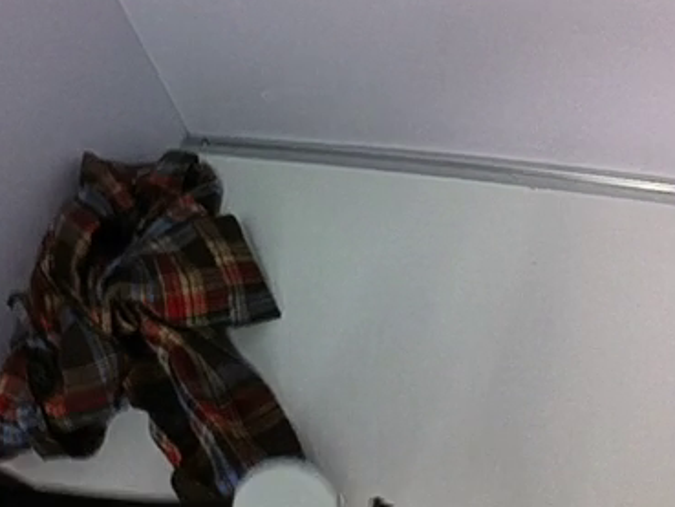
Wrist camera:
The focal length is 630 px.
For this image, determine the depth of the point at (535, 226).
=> Roughly 61.6 cm from the viewpoint.
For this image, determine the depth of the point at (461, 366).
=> Roughly 54.0 cm from the viewpoint.
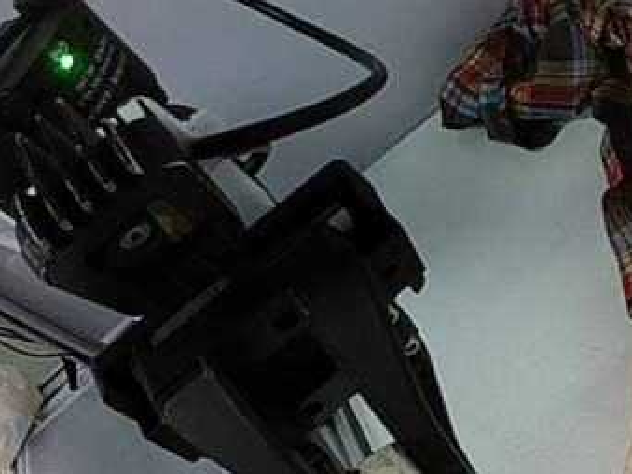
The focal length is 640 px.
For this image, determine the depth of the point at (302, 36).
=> Roughly 63.3 cm from the viewpoint.
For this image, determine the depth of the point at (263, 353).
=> Roughly 17.7 cm from the viewpoint.
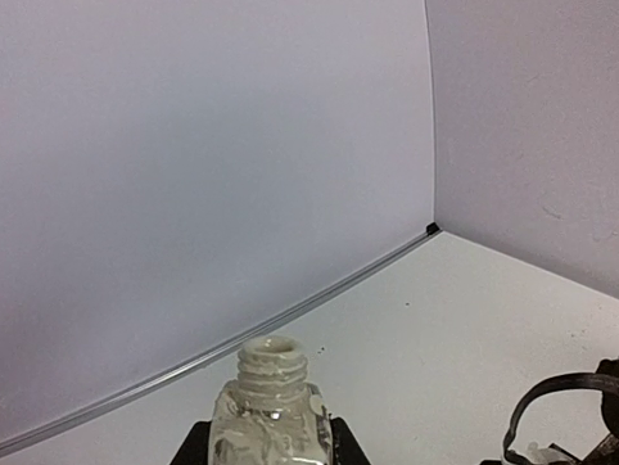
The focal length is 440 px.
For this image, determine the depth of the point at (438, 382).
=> Roughly 60.8 cm from the viewpoint.
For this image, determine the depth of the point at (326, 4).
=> Roughly 68.2 cm from the viewpoint.
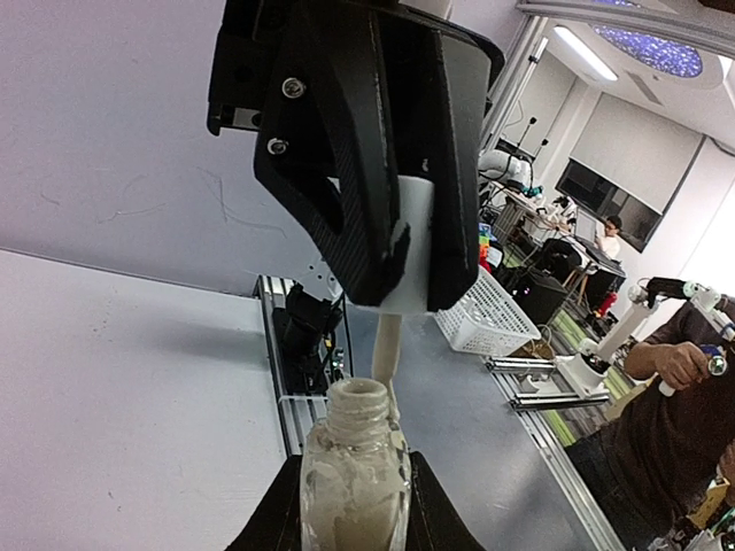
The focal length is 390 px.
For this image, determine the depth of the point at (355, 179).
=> Roughly 7.6 cm from the viewpoint.
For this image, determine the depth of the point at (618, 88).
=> Roughly 383.5 cm from the viewpoint.
